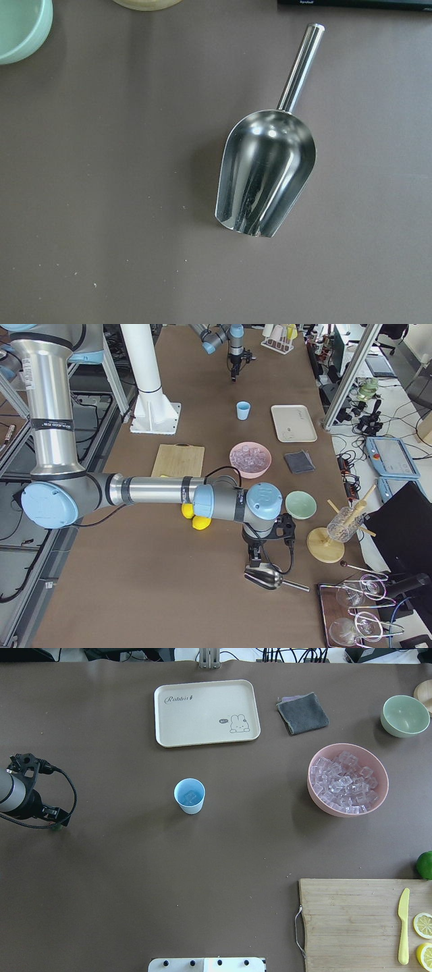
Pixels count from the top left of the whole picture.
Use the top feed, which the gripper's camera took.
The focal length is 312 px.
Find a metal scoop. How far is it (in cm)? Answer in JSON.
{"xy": [267, 172], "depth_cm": 34.6}
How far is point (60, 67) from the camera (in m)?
0.378
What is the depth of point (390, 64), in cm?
36.7
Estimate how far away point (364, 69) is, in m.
0.367
